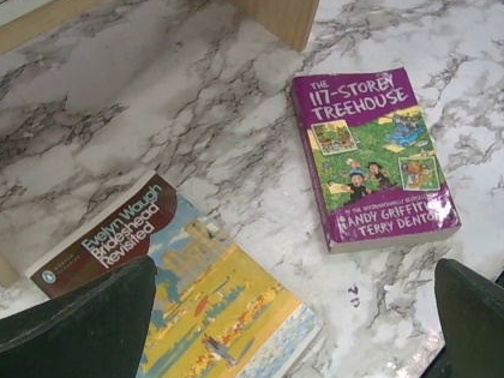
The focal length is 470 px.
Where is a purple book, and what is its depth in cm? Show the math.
Location: (382, 192)
Opposite edges: (309, 172), (431, 143)
Size in the image = √((431 − 309)² + (172 − 143)²) = 125 px
Actual size ≈ 13.4 cm
Distance from the camera = focal length × actual size / size in the image = 470 × 13.4 / 125 = 50.4 cm
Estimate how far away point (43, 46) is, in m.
0.476
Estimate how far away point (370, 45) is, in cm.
59.3
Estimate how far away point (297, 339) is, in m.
0.371
